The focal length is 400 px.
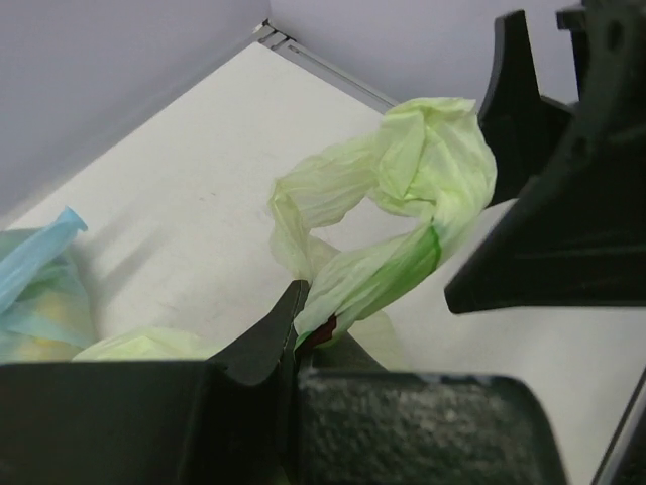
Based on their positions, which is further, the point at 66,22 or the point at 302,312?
the point at 66,22

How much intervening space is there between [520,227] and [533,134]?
0.334ft

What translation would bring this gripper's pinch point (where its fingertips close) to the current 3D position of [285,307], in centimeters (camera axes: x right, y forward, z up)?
(-0.5, -3.4, 0.0)

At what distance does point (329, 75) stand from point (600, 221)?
57.5 centimetres

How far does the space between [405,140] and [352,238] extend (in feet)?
1.285

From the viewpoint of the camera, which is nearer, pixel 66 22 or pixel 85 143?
pixel 66 22

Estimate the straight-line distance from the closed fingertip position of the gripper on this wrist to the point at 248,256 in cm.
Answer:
34.9

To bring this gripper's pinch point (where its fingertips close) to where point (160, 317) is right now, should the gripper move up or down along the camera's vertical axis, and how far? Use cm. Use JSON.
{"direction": "down", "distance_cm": 6.4}

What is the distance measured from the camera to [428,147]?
0.347ft

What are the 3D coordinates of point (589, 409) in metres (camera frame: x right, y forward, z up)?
(0.281, 0.410, -0.170)

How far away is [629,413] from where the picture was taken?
40.8 cm

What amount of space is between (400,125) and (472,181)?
25mm

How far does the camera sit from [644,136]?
12.5 centimetres

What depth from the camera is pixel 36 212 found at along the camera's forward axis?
0.522 metres

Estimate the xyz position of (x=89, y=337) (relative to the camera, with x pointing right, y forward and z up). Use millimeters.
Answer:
(-245, 417, -96)

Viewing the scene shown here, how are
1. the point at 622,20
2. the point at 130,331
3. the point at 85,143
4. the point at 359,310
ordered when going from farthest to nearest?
the point at 85,143, the point at 130,331, the point at 622,20, the point at 359,310

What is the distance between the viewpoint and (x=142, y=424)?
0.030 meters

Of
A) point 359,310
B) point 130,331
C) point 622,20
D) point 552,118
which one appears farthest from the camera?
point 130,331

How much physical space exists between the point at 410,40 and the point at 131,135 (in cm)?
42.2

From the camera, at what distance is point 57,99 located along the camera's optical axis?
48.7 centimetres

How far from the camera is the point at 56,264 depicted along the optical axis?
0.415 m

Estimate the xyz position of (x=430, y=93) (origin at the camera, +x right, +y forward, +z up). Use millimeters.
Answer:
(164, 591, 230)

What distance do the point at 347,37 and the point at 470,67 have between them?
20.7 centimetres

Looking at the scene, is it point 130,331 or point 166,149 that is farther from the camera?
point 166,149

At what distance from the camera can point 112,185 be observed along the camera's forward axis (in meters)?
0.536

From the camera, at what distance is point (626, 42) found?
0.125 metres

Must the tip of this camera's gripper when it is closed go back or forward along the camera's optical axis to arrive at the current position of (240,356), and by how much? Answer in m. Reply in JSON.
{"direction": "back", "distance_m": 0.069}
